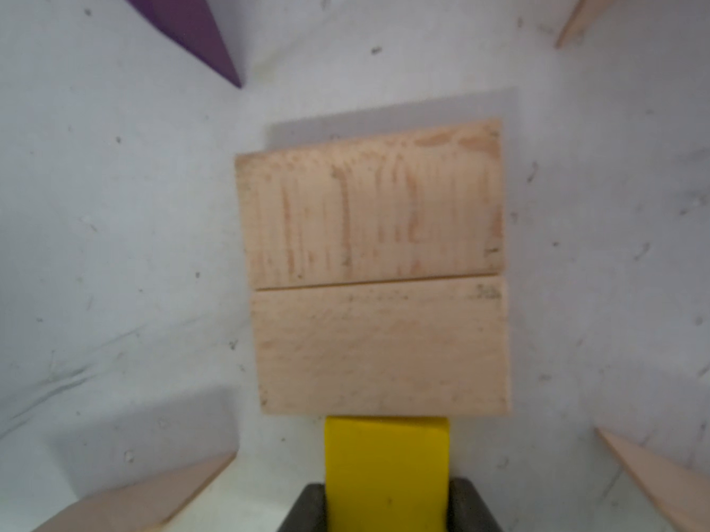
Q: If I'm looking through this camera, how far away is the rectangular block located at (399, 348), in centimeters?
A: That's 8.2 centimeters.
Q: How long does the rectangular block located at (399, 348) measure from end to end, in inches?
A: About 2.3 inches.
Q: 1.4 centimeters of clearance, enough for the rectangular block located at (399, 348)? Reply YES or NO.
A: NO
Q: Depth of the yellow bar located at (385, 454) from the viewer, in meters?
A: Close to 0.084 meters.
